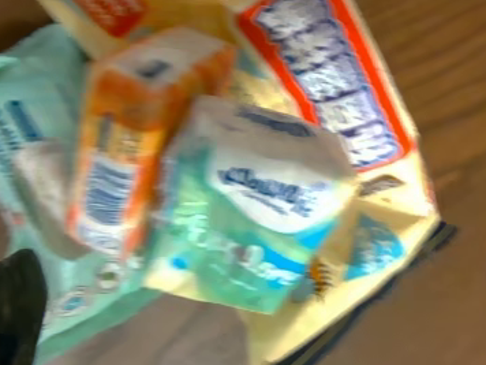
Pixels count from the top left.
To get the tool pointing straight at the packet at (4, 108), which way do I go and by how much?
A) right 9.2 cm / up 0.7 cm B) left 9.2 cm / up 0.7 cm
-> B
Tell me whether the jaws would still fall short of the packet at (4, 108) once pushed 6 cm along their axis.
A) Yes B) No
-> A
